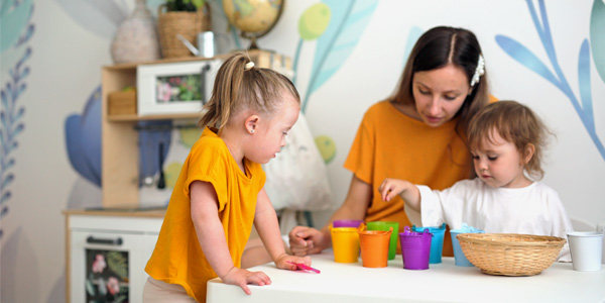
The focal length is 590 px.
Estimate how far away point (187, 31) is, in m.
2.71
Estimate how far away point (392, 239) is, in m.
1.48
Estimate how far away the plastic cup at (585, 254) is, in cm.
129.4
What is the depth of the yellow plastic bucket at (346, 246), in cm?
142.8
